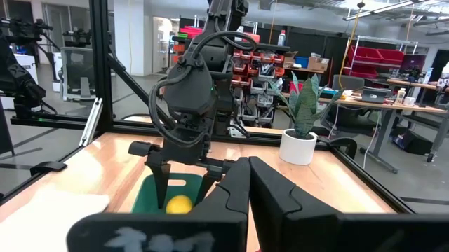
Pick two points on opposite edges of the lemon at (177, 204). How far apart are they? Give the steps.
Real span ≈ 4.3 cm
Opposite edges: (166, 204), (192, 204)
Span in the image = 192 − 166 = 26 px
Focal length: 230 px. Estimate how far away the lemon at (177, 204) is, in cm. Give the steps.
Distance from the camera = focal length × real span / span in the image = 230 × 4.3 / 26 = 38.0 cm
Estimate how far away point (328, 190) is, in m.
0.51
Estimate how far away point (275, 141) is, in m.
0.73
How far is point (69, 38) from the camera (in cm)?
368.4
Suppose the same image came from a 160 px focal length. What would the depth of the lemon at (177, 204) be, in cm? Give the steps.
Distance from the camera = focal length × real span / span in the image = 160 × 4.3 / 26 = 26.5 cm
